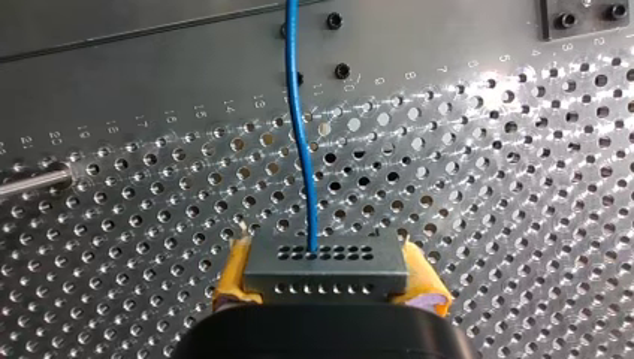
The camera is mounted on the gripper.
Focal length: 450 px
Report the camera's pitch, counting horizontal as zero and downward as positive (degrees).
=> 80 degrees
